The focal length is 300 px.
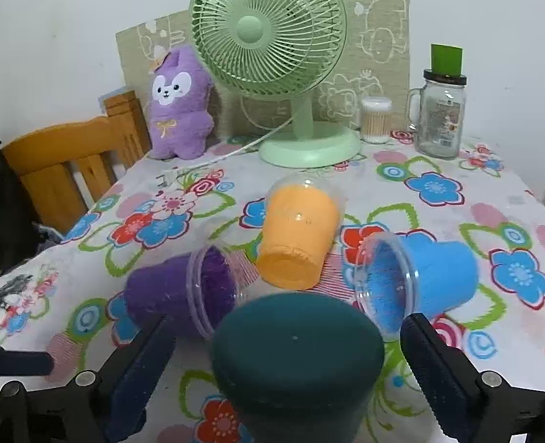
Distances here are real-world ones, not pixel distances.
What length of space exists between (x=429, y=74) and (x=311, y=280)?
37.1 centimetres

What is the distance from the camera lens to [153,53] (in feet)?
1.718

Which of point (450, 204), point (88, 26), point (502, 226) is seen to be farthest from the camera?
point (88, 26)

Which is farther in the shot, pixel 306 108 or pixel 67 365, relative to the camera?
pixel 306 108

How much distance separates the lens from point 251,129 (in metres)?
0.605

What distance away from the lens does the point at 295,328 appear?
4.00 inches

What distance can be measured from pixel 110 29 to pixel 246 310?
2.285ft

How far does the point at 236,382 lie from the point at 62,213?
955 millimetres

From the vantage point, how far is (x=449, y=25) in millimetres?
402

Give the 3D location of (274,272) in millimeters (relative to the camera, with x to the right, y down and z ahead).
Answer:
(2, 42, 241)

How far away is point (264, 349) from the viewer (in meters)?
0.096

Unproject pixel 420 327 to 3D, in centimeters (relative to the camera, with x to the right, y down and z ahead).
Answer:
(5.3, 3.8, 9.2)

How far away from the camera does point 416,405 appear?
15.2 cm

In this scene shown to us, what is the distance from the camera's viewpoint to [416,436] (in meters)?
0.134

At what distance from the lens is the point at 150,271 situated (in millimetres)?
211

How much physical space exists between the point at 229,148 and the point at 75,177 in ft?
1.712

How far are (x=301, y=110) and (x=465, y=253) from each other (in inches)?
13.75

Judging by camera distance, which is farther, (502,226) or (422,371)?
(502,226)

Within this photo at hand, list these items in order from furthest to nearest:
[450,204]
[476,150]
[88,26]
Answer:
[88,26] > [476,150] > [450,204]

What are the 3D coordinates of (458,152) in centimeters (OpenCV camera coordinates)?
(30.4, -11.8, 41.4)

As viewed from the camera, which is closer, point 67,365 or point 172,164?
point 67,365

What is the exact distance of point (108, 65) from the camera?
0.543 metres

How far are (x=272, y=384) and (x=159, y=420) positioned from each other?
0.145 meters
